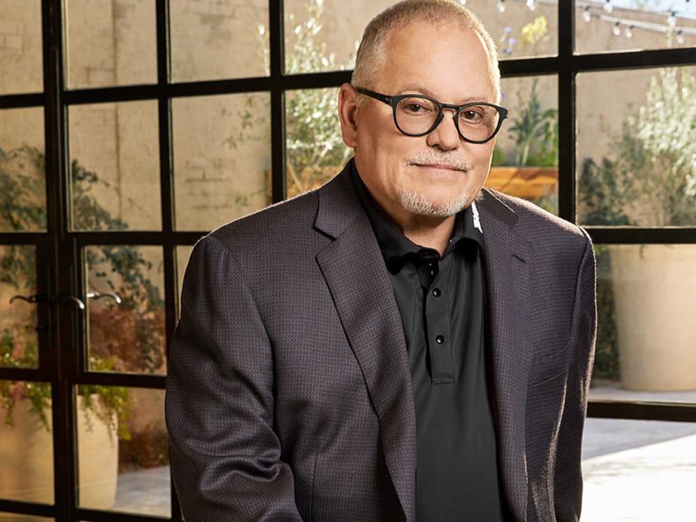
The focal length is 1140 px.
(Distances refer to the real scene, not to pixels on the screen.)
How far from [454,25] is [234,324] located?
1.88 ft

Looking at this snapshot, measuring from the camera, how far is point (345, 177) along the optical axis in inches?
76.3

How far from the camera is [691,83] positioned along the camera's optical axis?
2991mm

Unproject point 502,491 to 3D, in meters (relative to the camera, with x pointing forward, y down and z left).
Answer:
(1.79, 0.36, -0.24)

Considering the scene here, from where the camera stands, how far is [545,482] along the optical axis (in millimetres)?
1899

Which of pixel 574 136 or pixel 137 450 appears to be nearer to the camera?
pixel 574 136

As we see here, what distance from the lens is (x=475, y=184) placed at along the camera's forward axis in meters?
1.81

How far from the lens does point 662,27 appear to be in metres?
3.02

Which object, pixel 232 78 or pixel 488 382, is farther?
pixel 232 78

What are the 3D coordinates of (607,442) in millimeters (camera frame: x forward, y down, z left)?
(3152, 503, -721)

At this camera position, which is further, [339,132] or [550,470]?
[339,132]

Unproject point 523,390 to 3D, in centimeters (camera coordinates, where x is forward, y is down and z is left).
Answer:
(182, 21, -28)

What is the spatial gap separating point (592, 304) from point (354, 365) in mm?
493

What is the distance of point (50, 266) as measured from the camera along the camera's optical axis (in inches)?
162

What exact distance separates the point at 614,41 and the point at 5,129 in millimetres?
2261

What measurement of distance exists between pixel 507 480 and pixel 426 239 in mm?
411

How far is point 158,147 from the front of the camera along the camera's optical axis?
152 inches

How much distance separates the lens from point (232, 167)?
3.71 meters

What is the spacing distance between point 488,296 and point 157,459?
237cm

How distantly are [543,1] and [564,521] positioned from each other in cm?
166

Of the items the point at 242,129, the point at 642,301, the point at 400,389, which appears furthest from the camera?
the point at 242,129

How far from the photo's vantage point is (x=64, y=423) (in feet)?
13.5

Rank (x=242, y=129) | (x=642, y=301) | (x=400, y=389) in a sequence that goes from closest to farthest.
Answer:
(x=400, y=389), (x=642, y=301), (x=242, y=129)
